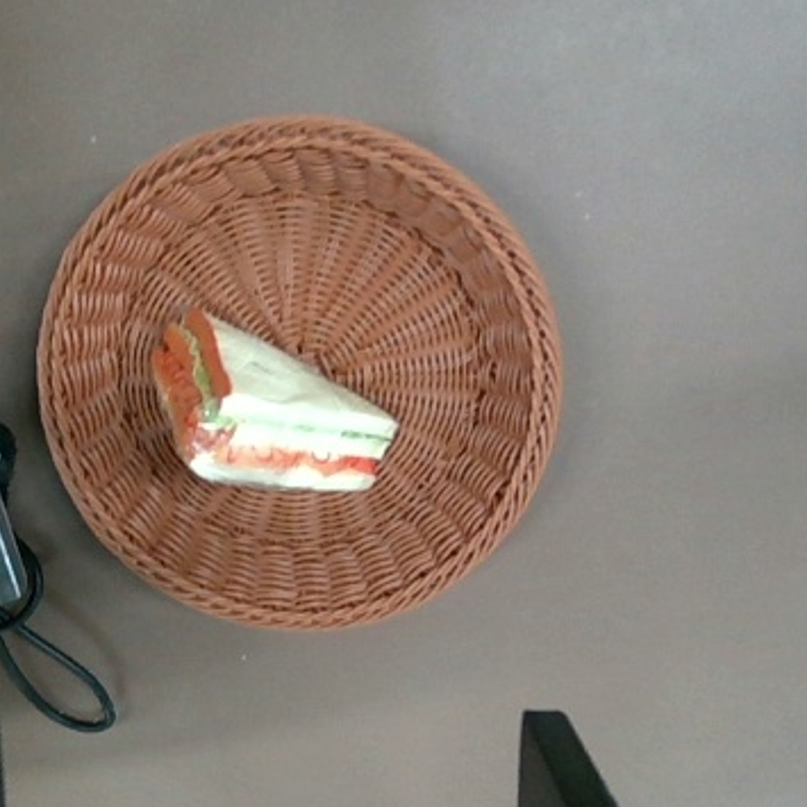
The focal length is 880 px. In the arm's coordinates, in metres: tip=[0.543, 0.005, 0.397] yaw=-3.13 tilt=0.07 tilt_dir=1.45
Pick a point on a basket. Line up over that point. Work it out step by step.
Basket: pixel (330, 237)
Going straight down, the gripper lands at: (312, 401)
Offset right in the image ≈ 0.009 m
Offset up in the image ≈ 0.083 m
Image right, in the arm's axes = (cos(yaw), sin(yaw)) = (cos(-3.13), sin(-3.13)) = (-1.000, -0.012)
Image up, in the arm's axes = (-sin(yaw), cos(yaw)) = (0.012, -1.000)
Move = offset right × image right + offset up × image up = 0.009 × (-1.000, -0.012) + 0.083 × (0.012, -1.000) = (-0.008, -0.083) m
New position = tip + move = (0.543, 0.005) + (-0.008, -0.083) = (0.535, -0.078) m
Length of the move = √((-0.008)² + (-0.083)²) = 0.083 m
Lined up before the move (within 0.02 m)? 0.083 ≥ 0.02, so no
